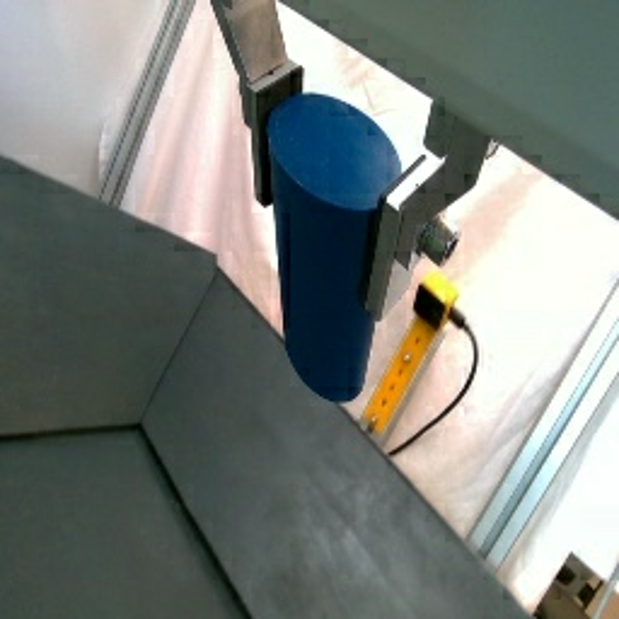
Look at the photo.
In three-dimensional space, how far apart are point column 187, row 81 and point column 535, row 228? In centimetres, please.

about 75.7 cm

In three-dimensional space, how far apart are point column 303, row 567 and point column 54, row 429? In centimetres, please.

about 27.9 cm

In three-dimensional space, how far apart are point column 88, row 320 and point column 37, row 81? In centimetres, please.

about 59.6 cm

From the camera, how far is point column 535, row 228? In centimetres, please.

about 50.2 cm

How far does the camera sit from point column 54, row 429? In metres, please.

about 0.387 m

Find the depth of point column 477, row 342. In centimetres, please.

about 51.3 cm

